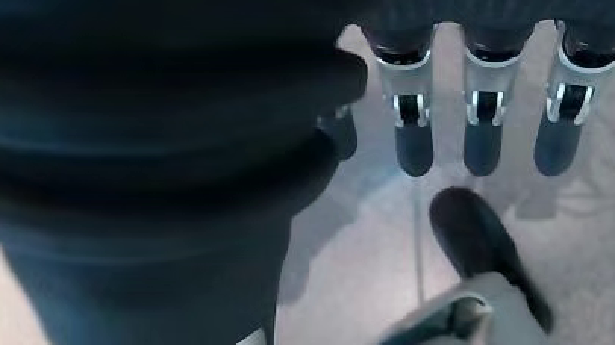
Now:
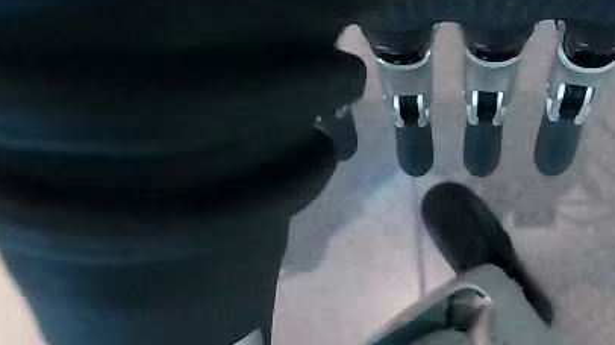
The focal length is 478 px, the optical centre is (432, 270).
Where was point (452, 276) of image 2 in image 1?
[456, 281]
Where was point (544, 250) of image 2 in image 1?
[547, 259]
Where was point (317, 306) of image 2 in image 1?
[321, 302]
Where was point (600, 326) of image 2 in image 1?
[599, 334]
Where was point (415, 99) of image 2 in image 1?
on the gripper
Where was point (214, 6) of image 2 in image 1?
on the gripper
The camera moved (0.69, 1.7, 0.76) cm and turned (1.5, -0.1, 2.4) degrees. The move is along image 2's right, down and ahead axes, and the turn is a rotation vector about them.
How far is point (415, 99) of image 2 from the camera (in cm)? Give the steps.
Match in image 1: it moves with the camera, so can't triangulate
Depth ≈ 17.9 cm
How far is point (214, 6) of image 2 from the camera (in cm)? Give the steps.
Match in image 1: it moves with the camera, so can't triangulate
Depth ≈ 5.2 cm
